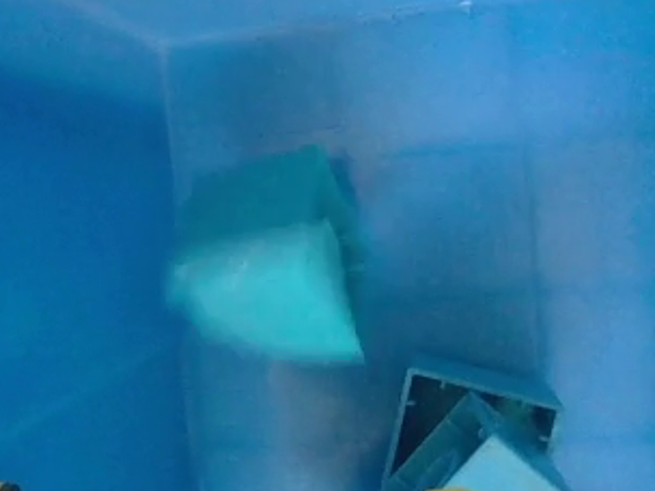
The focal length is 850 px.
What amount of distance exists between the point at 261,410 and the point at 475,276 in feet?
0.198

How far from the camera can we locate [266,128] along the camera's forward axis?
204mm

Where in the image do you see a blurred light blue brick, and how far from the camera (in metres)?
[268,270], 0.175 metres

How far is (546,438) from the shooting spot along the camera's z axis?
0.180 meters

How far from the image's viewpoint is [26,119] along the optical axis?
0.135 metres

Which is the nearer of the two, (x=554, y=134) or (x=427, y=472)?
(x=427, y=472)

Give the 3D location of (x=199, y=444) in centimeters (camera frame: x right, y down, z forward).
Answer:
(-3.2, 4.9, 20.9)

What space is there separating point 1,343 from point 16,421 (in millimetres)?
13

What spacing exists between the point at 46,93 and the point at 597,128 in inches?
4.74

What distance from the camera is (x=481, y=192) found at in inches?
7.88

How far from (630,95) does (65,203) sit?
12.4cm

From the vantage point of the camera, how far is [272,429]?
20.9cm

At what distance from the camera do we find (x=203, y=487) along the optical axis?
8.28 inches

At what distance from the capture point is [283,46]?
0.202m

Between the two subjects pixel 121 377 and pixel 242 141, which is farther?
pixel 242 141

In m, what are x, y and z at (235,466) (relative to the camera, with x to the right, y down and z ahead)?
(-0.023, 0.055, 0.210)

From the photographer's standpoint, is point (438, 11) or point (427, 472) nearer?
point (427, 472)

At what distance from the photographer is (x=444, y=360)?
20.1 cm
